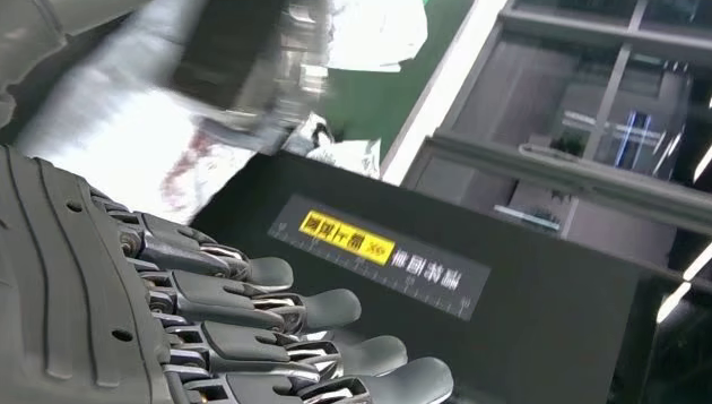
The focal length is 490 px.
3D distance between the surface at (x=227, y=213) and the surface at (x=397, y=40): 283 mm
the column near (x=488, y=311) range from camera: 415 mm
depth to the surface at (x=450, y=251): 450 mm
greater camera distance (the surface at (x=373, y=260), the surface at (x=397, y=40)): the surface at (x=397, y=40)
